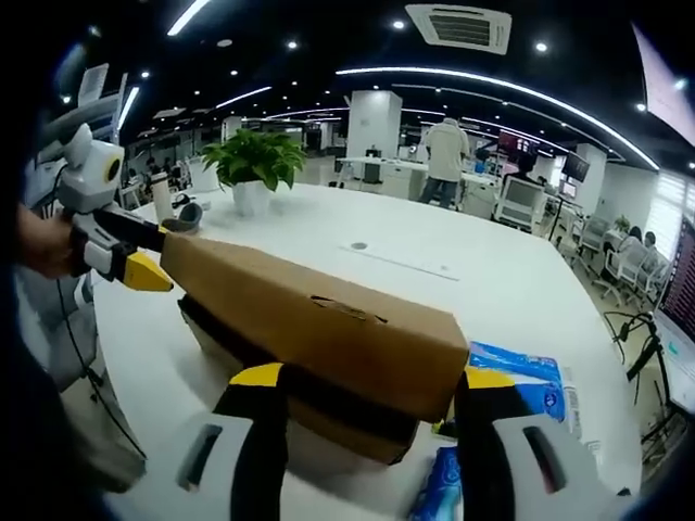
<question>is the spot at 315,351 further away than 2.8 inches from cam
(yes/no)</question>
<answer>Yes.</answer>
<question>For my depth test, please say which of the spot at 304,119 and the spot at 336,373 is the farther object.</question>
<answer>The spot at 304,119.</answer>
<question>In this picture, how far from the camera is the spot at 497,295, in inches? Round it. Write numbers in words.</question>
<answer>Seventeen inches.</answer>
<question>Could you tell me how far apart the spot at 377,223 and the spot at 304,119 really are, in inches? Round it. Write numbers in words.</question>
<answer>Two hundred fifty-seven inches.</answer>
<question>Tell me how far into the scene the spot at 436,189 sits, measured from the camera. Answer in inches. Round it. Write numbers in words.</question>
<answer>One hundred one inches.</answer>
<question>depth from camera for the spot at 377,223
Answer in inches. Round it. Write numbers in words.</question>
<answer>Twenty-nine inches.</answer>
